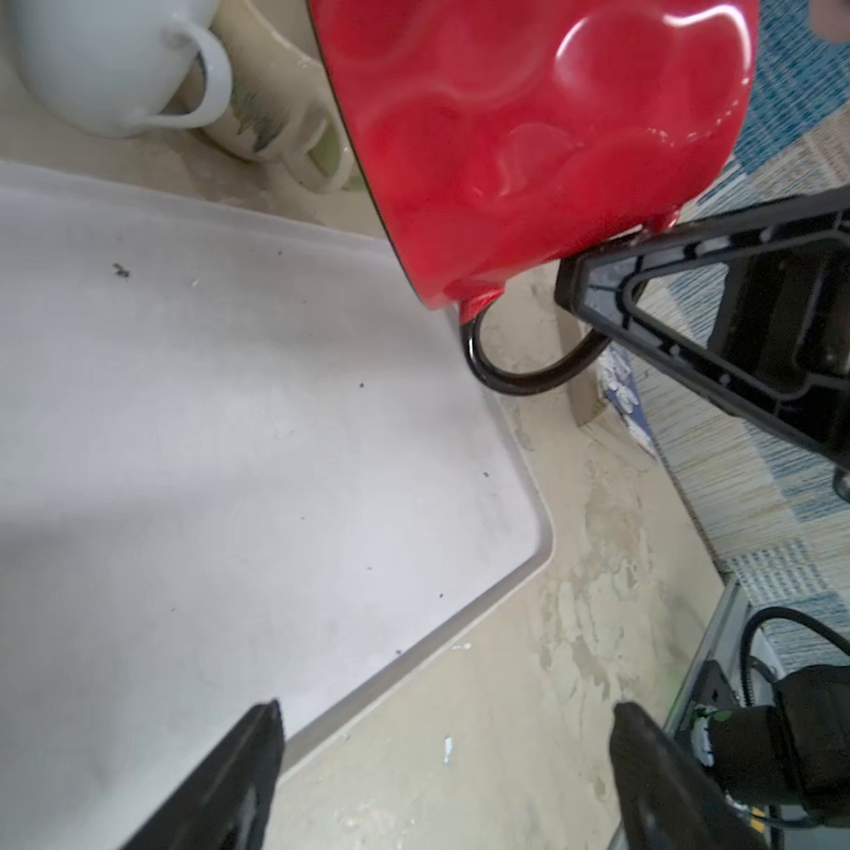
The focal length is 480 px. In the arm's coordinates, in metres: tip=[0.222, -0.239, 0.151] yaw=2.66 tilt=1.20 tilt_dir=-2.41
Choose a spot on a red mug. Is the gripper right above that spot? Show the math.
Red mug: at (542, 122)
Going straight down, the gripper lands at: (219, 716)
Offset right in the picture ~ -0.021 m (measured in the arm's xy plane; from this camera angle, the point appears right of the landing spot)
Offset up in the picture ~ 0.094 m
Picture right, in the arm's axes = (cos(yaw), sin(yaw)) = (cos(2.66), sin(2.66)) = (-0.886, 0.463)
Picture up, in the arm's axes = (-sin(yaw), cos(yaw)) = (-0.463, -0.886)
Move = offset right * picture right + offset up * picture up = -0.021 * (-0.886, 0.463) + 0.094 * (-0.463, -0.886) = (-0.025, -0.093) m
New position = tip + move = (0.222, -0.239) + (-0.025, -0.093) = (0.197, -0.332) m
Length of the move = sqrt((-0.025)**2 + (-0.093)**2) = 0.096 m
Lined up (within 0.02 m)? 0.096 >= 0.02, so no
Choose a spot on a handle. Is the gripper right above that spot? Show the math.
Handle: at (212, 108)
Going straight down, the gripper lands at: (219, 716)
Offset right in the picture ~ -0.082 m
Offset up in the picture ~ 0.230 m
Picture right, in the arm's axes = (cos(yaw), sin(yaw)) = (cos(2.66), sin(2.66)) = (-0.886, 0.463)
Picture up, in the arm's axes = (-sin(yaw), cos(yaw)) = (-0.463, -0.886)
Move = offset right * picture right + offset up * picture up = -0.082 * (-0.886, 0.463) + 0.230 * (-0.463, -0.886) = (-0.034, -0.242) m
New position = tip + move = (0.222, -0.239) + (-0.034, -0.242) = (0.188, -0.481) m
Length of the move = sqrt((-0.034)**2 + (-0.242)**2) = 0.244 m
Lined up (within 0.02 m)? 0.244 >= 0.02, so no
